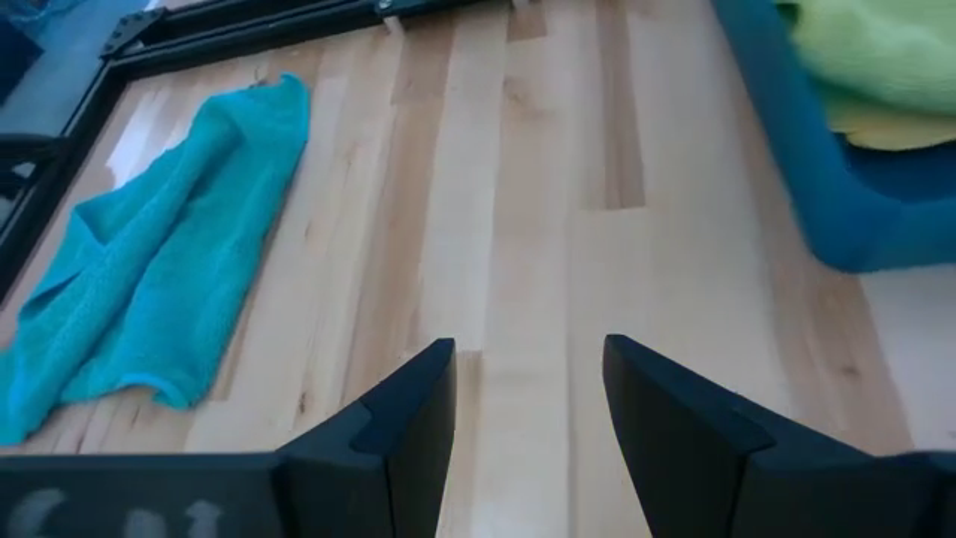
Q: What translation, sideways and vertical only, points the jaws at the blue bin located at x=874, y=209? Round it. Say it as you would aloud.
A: fourteen centimetres to the right, two centimetres up
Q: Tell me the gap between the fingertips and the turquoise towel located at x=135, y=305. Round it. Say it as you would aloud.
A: thirty-one centimetres
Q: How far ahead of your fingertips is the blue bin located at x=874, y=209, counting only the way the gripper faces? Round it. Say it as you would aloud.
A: nine centimetres
